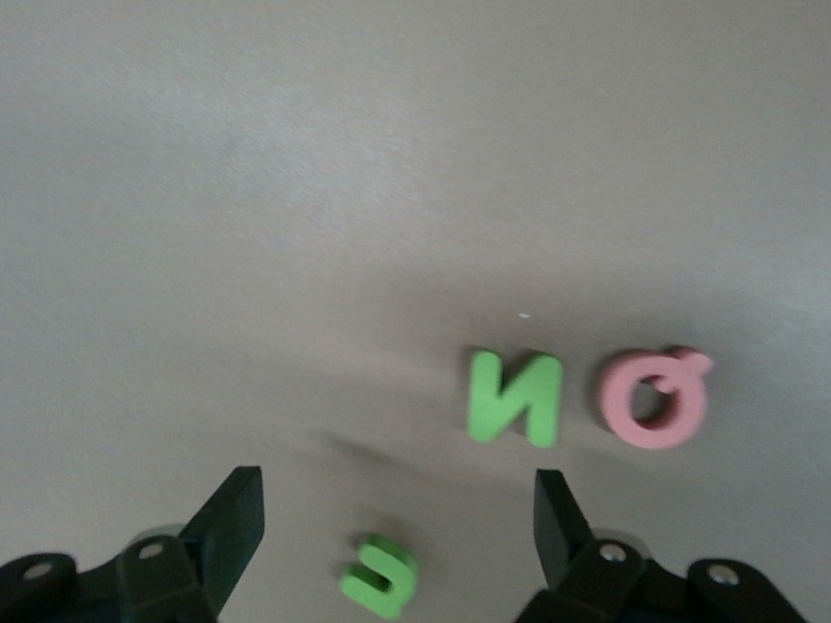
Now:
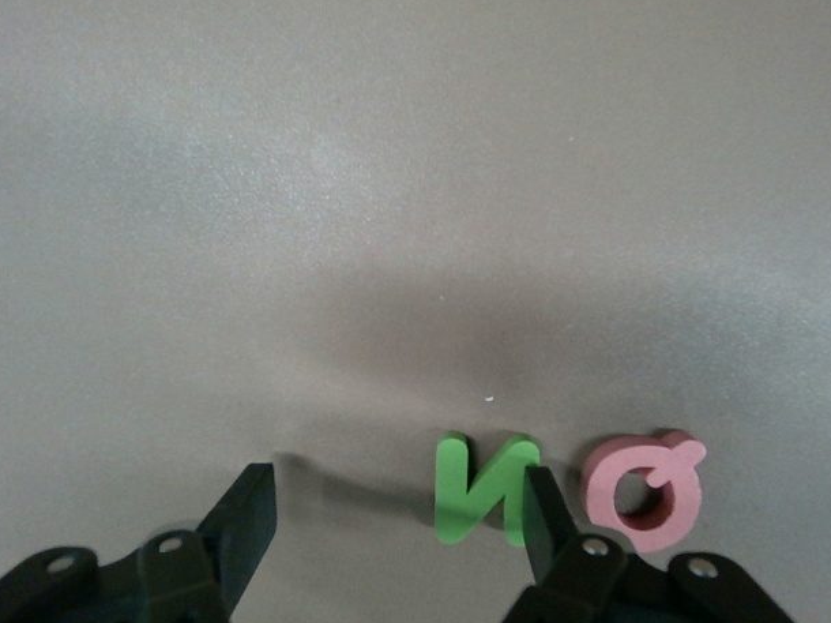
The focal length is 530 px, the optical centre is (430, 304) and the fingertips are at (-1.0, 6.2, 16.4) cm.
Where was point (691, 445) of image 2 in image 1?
[698, 357]
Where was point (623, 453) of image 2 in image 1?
[636, 363]
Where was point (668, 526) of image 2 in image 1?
[676, 428]
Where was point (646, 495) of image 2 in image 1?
[656, 401]
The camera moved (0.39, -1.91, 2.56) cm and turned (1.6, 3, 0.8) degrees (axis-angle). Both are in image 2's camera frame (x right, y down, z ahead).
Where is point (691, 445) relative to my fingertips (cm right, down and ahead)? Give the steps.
Same point in image 1: (698, 357)
Lens distortion: small
With the camera's turn undone = (698, 357) rotated by (-1.6, -3, -0.8) degrees = (666, 367)
Disparity in y = 367 - 445 = -78 px
Pixels from centre = 367 - 304 = 63 px
Depth = (focal length * move down - pixels from centre * move ahead) / disparity = (530 * (-1.91) - 63 * 2.56) / (-78) = (-1012.3 - 161.28) / (-78) = -1173.58 / (-78) = 15.0 cm
Right of the camera = (x - centre x) * depth / focal length = (691 - 430) * 15.0 / 530 = 7.4 cm
Down from the camera = (y - centre y) * depth / focal length = (445 - 304) * 15.0 / 530 = 4.0 cm
Offset = (right, down, depth) - fingertips = (7.4, 4.0, 15.0) - (-1.0, 6.2, 16.4) = (8.4, -2.2, -1.4) cm
Would closing now pinch that exact spot? no
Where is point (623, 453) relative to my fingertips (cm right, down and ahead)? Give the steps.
Same point in image 1: (636, 363)
Lens distortion: small
With the camera's turn undone = (636, 363) rotated by (-1.6, -3, -0.8) degrees = (606, 374)
Disparity in y = 374 - 453 = -79 px
Pixels from centre = 374 - 304 = 70 px
Depth = (focal length * move down - pixels from centre * move ahead) / disparity = (530 * (-1.91) - 70 * 2.56) / (-79) = (-1012.3 - 179.2) / (-79) = -1191.5 / (-79) = 15.1 cm
Right of the camera = (x - centre x) * depth / focal length = (623 - 430) * 15.1 / 530 = 5.5 cm
Down from the camera = (y - centre y) * depth / focal length = (453 - 304) * 15.1 / 530 = 4.2 cm
Offset = (right, down, depth) - fingertips = (5.5, 4.2, 15.1) - (-1.0, 6.2, 16.4) = (6.5, -2.0, -1.3) cm
Would closing now pinch that exact spot? no
